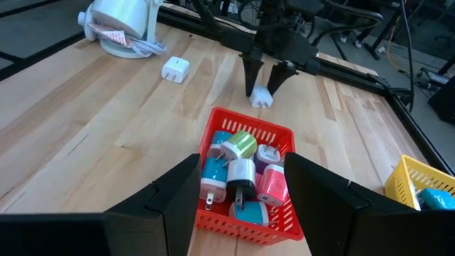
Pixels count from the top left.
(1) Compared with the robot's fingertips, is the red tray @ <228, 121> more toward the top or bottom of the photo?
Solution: top
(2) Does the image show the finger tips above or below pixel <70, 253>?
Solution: above
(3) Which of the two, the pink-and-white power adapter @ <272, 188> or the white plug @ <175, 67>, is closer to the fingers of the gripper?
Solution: pink-and-white power adapter
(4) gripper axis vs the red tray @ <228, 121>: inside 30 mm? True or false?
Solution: false
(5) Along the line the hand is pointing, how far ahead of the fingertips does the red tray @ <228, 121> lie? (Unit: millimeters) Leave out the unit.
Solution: 199
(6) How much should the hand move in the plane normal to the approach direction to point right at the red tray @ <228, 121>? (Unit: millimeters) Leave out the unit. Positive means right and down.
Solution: (-8, 49)
